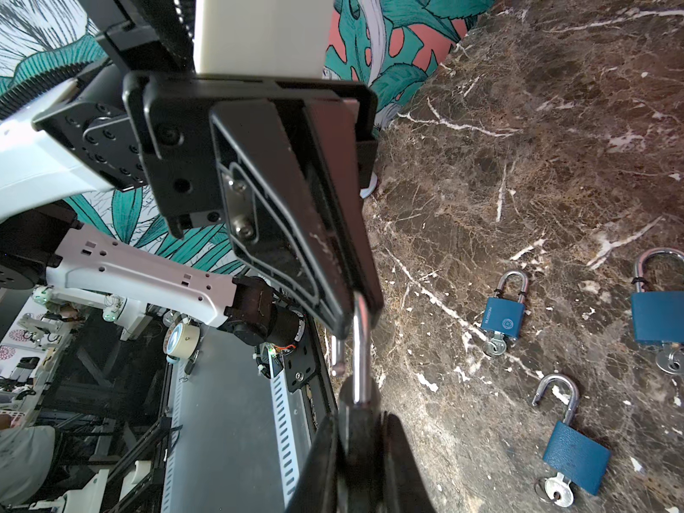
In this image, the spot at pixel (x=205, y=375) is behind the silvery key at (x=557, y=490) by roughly 0.488 meters.
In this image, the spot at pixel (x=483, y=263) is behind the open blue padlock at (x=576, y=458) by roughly 0.136 meters.
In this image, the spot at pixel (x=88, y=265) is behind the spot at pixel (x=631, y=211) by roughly 0.071 meters.
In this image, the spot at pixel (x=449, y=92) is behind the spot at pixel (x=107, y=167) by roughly 0.330 meters.
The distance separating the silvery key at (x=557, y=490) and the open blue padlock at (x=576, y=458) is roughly 0.031 meters.
